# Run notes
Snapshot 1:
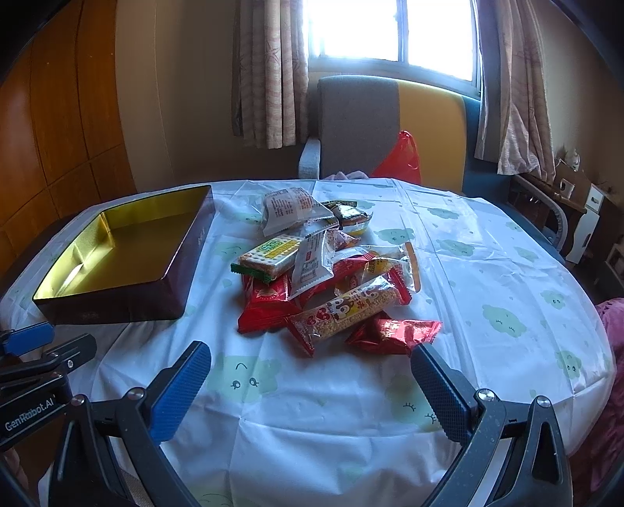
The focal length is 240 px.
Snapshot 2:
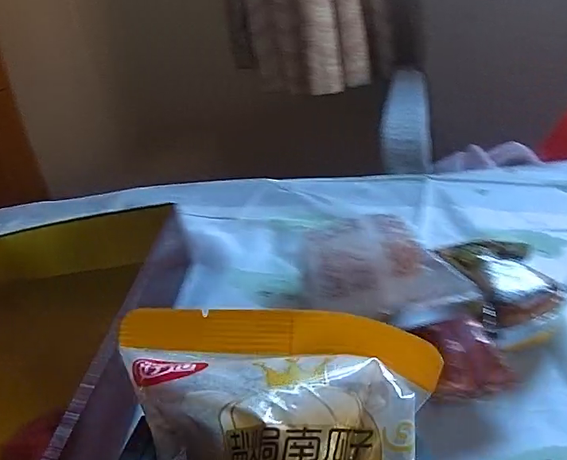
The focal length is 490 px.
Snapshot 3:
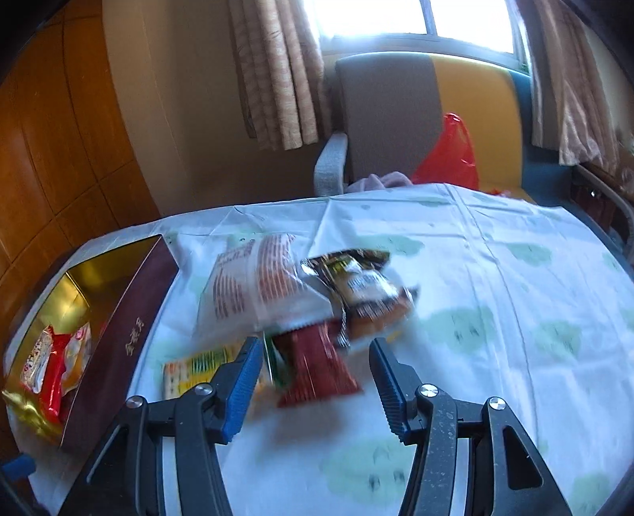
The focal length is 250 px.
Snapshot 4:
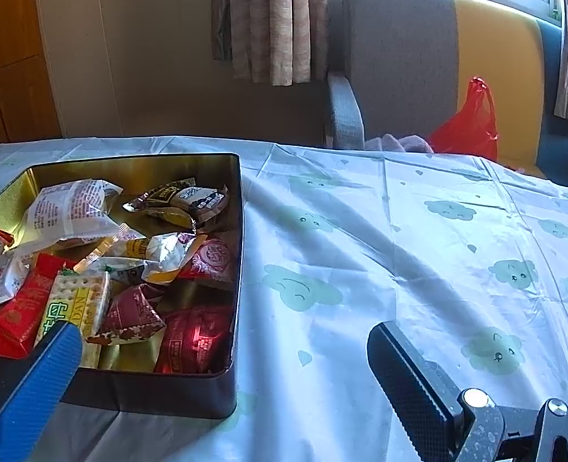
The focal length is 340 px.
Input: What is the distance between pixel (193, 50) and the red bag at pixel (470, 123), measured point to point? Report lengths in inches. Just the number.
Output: 44.0
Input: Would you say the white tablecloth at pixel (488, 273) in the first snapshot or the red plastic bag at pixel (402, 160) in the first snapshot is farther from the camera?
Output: red plastic bag
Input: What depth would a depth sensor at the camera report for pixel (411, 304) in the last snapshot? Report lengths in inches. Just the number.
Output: 10.7
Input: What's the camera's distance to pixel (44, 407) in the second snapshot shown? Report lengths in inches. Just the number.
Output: 10.4
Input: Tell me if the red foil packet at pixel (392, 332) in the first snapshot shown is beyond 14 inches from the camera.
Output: No
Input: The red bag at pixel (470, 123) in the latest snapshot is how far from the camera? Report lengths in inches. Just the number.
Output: 26.1
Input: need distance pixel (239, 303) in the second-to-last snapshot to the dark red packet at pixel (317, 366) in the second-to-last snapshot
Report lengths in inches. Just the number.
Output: 2.6
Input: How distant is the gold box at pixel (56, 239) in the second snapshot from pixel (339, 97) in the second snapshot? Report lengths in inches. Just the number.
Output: 42.6
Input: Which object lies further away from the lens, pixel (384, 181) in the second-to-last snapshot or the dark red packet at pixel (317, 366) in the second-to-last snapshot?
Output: pixel (384, 181) in the second-to-last snapshot
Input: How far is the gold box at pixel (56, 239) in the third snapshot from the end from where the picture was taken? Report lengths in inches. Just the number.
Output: 15.8
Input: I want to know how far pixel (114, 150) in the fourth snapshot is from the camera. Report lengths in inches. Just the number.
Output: 19.8
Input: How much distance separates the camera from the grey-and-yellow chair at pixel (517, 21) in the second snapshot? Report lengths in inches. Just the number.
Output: 35.1
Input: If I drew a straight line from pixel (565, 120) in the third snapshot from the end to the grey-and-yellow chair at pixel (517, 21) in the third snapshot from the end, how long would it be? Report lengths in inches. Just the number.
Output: 14.8
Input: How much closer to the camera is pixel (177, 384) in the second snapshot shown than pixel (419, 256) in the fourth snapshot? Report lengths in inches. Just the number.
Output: 8.8
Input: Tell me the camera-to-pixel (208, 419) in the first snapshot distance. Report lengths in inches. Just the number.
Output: 5.8
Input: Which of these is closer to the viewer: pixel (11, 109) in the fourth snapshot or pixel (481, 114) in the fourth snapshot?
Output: pixel (481, 114) in the fourth snapshot
